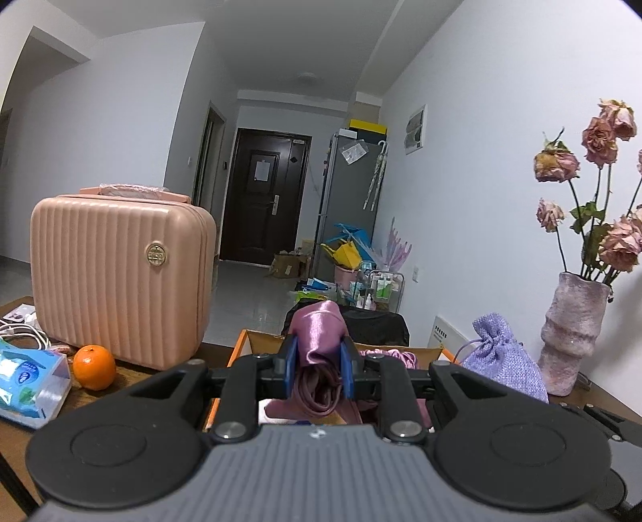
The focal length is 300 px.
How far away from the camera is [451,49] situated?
1408 mm

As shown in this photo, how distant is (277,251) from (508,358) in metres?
4.620

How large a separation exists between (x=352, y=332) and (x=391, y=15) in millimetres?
2316

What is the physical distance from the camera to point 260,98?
3.900 m

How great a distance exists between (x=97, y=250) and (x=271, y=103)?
14.717ft

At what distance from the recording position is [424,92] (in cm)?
187.8

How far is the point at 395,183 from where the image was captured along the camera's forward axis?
242.3 centimetres

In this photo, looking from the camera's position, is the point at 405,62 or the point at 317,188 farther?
the point at 317,188

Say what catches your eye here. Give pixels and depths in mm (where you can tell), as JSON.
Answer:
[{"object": "tissue pack", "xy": [28, 386]}, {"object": "shiny purple satin pouch", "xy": [321, 337], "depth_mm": 141}, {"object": "open orange box", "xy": [237, 353]}, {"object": "pink ribbed case", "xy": [120, 273], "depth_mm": 324}]

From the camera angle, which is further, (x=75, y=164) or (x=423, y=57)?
(x=75, y=164)

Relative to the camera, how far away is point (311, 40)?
7.675ft

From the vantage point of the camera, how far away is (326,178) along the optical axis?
112.56 inches

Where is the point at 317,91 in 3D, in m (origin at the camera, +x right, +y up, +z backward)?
(-0.029, 2.480, -3.685)

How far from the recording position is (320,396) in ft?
0.461

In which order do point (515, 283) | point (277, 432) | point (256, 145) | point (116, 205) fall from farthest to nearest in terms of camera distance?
point (256, 145), point (515, 283), point (116, 205), point (277, 432)

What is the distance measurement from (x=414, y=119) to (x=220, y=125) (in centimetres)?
267.4

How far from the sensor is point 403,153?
2.271 metres

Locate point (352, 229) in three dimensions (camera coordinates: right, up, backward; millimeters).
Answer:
(289, 342, -2623)
